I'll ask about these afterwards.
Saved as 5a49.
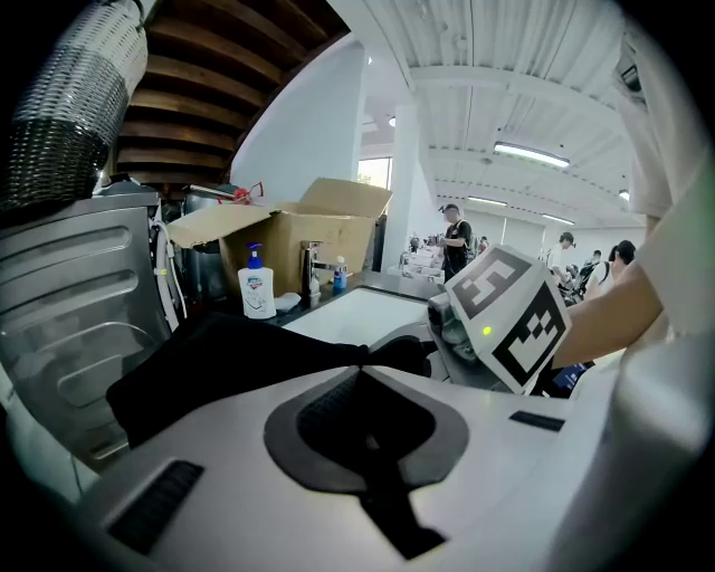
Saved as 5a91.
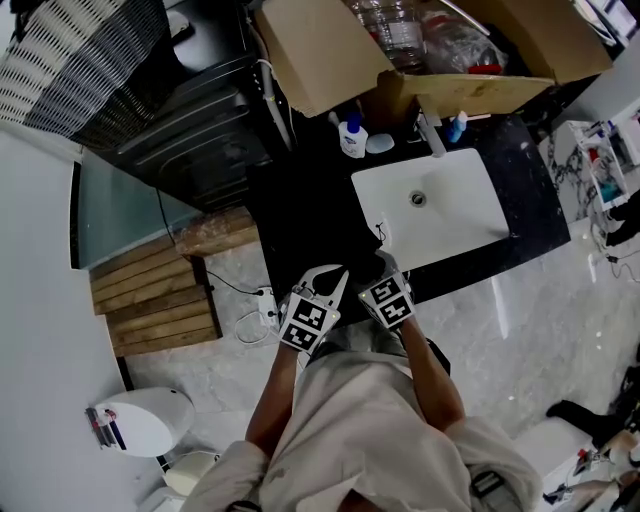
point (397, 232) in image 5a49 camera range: 1.751 m.
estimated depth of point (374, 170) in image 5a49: 3.924 m.
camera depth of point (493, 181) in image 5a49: 2.949 m.
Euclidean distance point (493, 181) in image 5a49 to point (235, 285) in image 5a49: 4.986 m.
